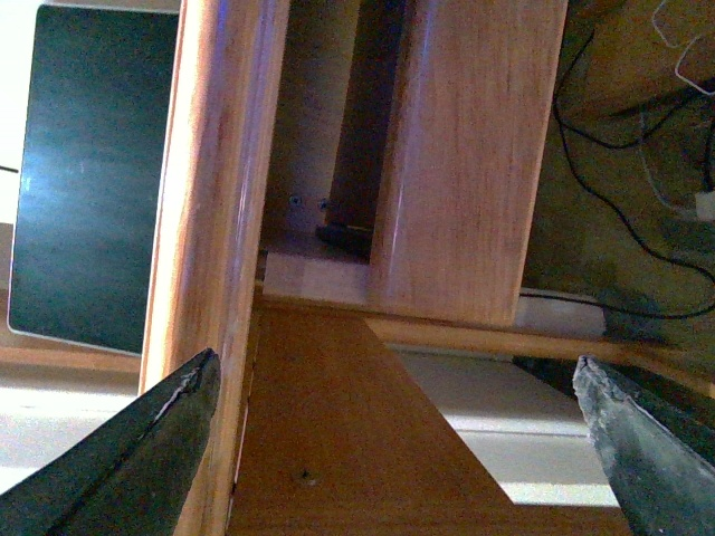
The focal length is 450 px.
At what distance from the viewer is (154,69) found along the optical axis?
0.377 m

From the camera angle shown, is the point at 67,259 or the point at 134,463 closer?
the point at 134,463

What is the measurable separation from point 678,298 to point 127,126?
88.1 centimetres

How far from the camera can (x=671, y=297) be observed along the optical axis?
795mm

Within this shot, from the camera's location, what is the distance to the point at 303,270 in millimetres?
143

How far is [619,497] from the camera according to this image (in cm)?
8.7

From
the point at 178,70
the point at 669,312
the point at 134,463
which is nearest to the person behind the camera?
the point at 134,463

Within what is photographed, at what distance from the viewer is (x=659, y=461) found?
0.076 m

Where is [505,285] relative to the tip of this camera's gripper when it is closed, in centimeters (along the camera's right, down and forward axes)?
(3.6, -1.8, 3.3)

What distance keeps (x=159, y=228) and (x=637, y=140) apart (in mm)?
1047

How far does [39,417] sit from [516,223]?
558mm

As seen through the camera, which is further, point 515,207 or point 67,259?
point 67,259

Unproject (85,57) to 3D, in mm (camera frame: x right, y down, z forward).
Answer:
(-234, -187, 381)

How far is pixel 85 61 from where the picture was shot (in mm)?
382

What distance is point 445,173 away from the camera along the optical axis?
0.422ft

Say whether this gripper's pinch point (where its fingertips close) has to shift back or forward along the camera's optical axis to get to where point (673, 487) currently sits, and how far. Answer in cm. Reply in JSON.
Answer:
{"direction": "back", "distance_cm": 2.8}

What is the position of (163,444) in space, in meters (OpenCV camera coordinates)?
(-0.034, 0.030, 0.077)

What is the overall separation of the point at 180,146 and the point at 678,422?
123mm

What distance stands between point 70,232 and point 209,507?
1.157 feet

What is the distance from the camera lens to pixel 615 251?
0.935 meters

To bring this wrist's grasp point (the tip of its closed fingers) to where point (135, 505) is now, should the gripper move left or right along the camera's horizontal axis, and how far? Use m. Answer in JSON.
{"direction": "left", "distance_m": 0.044}

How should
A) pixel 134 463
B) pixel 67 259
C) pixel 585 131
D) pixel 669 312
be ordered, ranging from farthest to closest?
pixel 585 131 > pixel 669 312 > pixel 67 259 > pixel 134 463

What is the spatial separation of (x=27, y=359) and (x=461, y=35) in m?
0.439

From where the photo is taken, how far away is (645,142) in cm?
89.1

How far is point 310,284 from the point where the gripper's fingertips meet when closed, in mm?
51

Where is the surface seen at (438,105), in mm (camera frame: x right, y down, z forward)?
(23, -48, 126)

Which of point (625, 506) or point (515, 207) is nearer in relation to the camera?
point (625, 506)
